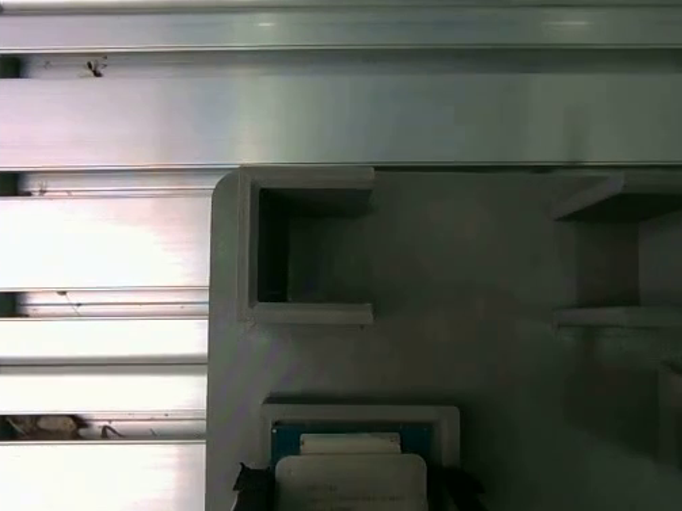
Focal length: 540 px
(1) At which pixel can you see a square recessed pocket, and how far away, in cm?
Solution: x=358, y=423, 15.3 centimeters
